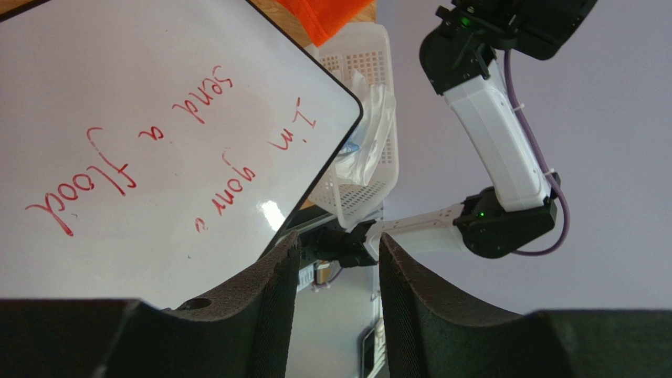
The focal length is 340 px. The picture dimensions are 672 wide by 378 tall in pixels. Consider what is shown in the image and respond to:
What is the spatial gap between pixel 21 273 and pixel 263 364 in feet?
0.877

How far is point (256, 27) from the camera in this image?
40.9 centimetres

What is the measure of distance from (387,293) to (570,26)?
0.321 m

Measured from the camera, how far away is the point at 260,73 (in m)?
0.391

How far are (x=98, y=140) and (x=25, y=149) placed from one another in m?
0.048

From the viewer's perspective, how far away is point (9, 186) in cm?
25.0

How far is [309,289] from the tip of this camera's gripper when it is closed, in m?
0.624

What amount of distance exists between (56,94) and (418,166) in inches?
30.86

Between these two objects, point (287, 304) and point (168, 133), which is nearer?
point (287, 304)

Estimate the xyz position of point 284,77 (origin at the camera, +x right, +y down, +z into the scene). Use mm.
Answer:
(-67, -137, 406)

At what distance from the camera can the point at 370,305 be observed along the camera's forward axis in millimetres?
1003

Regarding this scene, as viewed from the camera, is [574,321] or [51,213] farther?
[51,213]

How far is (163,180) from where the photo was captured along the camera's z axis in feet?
0.997

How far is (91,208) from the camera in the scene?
0.888 feet

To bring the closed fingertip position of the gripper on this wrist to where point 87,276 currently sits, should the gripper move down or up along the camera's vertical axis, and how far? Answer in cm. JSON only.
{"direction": "down", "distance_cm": 4.5}

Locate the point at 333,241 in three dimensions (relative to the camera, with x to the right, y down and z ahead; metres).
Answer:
(-0.015, 0.103, 0.717)

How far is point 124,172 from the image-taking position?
0.290m

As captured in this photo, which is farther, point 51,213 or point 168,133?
point 168,133

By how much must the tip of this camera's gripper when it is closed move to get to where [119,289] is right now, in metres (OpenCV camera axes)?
(-0.172, 0.057, 0.115)

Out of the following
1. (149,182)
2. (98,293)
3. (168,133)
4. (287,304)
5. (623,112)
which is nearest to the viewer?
(287,304)

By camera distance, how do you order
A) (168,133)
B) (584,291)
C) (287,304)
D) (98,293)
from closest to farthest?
(287,304), (98,293), (168,133), (584,291)

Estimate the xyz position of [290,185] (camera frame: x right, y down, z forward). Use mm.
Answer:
(-54, -8, 364)

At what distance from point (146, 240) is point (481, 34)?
14.36 inches

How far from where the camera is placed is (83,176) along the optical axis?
27.5 cm

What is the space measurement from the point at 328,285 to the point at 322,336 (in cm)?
12.1

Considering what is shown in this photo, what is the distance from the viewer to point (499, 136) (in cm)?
39.2

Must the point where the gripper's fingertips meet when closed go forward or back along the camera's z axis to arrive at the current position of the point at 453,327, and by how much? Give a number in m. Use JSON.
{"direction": "back", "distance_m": 0.102}
